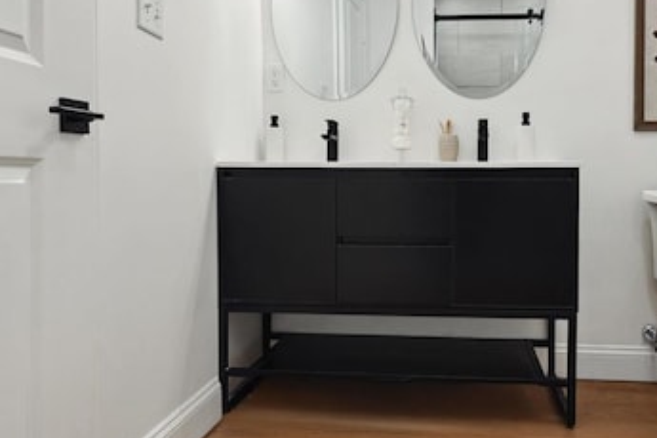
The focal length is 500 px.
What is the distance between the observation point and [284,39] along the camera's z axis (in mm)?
2007

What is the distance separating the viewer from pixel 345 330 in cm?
204

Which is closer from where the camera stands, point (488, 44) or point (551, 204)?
point (551, 204)

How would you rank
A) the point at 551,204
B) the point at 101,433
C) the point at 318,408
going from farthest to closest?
1. the point at 318,408
2. the point at 551,204
3. the point at 101,433

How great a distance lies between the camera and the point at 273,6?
6.58 ft

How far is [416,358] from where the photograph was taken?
1.71 meters

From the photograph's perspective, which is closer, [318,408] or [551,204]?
[551,204]

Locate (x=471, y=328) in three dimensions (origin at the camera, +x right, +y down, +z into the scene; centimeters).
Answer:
(57, 42, 191)

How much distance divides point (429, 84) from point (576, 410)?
125cm

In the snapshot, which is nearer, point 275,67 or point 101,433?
point 101,433

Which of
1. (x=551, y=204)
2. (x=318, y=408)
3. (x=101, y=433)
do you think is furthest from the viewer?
(x=318, y=408)

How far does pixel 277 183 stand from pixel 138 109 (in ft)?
1.58

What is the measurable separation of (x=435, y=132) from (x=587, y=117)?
573 mm

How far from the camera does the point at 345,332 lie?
2.04m

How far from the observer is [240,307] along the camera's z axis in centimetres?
165

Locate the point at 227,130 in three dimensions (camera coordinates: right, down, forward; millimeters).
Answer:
(-317, -298, 1732)

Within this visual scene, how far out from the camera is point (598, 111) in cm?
171

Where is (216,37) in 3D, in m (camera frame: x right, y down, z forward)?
(-0.34, -0.58, 1.65)

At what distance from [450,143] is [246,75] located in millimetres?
785

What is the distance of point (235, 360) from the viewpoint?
5.94 feet

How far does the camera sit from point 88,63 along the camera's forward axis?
107cm

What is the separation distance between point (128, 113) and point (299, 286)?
0.69 metres

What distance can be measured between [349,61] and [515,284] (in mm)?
1064
